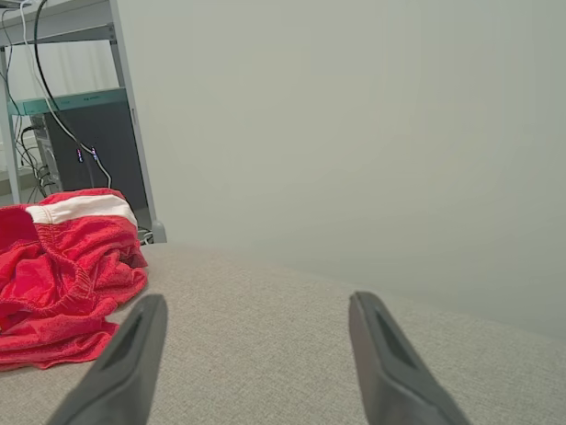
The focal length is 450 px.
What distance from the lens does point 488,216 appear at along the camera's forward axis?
65.7cm

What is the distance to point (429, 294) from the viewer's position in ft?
2.427

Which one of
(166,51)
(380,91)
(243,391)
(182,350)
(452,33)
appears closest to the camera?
(243,391)

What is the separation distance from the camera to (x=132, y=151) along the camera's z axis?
201.5 centimetres

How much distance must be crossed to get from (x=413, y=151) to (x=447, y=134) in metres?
0.052

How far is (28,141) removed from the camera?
6.421 feet

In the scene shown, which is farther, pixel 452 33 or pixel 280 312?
pixel 452 33

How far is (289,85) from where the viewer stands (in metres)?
0.793

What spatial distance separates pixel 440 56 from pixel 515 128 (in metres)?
0.135

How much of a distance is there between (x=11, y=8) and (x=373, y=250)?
1333mm

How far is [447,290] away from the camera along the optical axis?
2.371 feet

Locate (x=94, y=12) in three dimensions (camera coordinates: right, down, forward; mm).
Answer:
(-470, -493, 1153)

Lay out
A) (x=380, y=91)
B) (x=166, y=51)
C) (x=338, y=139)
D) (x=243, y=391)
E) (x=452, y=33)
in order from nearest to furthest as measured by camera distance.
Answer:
(x=243, y=391) → (x=452, y=33) → (x=380, y=91) → (x=338, y=139) → (x=166, y=51)

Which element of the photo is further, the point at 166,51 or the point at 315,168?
the point at 166,51

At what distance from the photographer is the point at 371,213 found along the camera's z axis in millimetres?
766

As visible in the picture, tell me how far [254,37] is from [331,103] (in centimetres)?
18.2

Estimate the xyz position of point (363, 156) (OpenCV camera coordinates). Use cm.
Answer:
(12.5, -8.6, 74.9)

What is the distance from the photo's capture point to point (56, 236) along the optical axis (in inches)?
16.30

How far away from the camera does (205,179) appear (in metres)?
0.980

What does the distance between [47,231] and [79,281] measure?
0.073 meters

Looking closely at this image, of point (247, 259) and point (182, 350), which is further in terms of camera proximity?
point (247, 259)

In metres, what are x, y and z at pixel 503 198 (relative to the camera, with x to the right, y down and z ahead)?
(0.296, -0.018, 0.642)

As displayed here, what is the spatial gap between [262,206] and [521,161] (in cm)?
45.7
